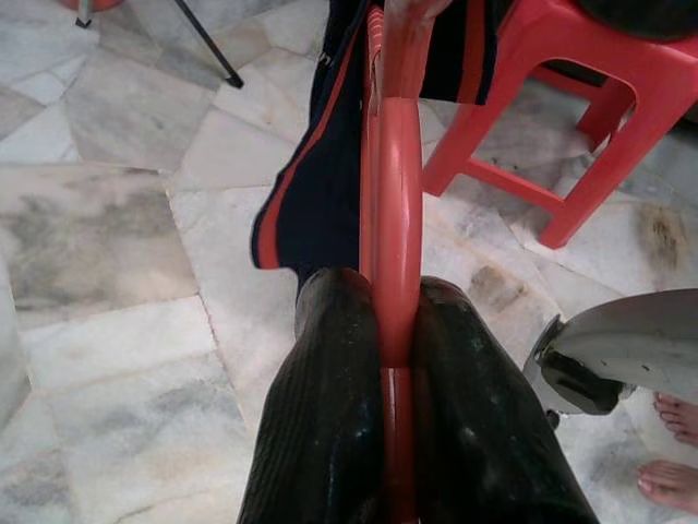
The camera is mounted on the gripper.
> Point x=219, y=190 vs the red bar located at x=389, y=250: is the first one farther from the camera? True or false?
True.
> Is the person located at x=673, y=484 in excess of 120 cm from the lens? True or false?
False.
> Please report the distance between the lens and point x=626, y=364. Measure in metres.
It's roughly 0.364 m from the lens.
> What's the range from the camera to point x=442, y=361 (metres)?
It's roughly 0.064 m from the lens.
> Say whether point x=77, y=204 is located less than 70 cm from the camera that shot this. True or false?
False.
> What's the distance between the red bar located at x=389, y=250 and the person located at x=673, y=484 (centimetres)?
85.0 cm or so.
